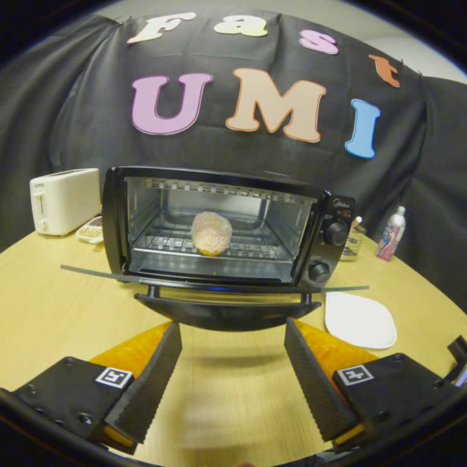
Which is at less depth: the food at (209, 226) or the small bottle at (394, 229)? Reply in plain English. The food is closer to the camera.
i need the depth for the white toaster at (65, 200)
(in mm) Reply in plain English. 371 mm.
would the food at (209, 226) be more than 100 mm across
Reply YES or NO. NO
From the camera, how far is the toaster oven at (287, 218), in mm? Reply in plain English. 358 mm or so.
